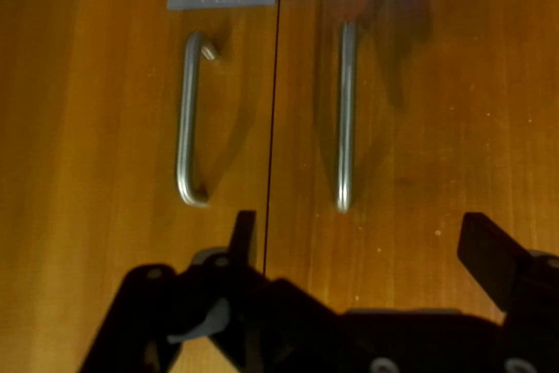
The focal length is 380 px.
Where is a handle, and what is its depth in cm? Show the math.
Location: (347, 119)
Edge pixels: (344, 212), (349, 23)
Apparent size = √((349 − 344)² + (212 − 23)²) = 189 px
Real size ≈ 10.0 cm
Depth = focal length × real size ÷ apparent size = 380 × 10.0 ÷ 189 = 20.1 cm
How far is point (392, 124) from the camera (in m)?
0.221
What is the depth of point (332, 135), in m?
0.227
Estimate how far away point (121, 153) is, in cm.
25.0
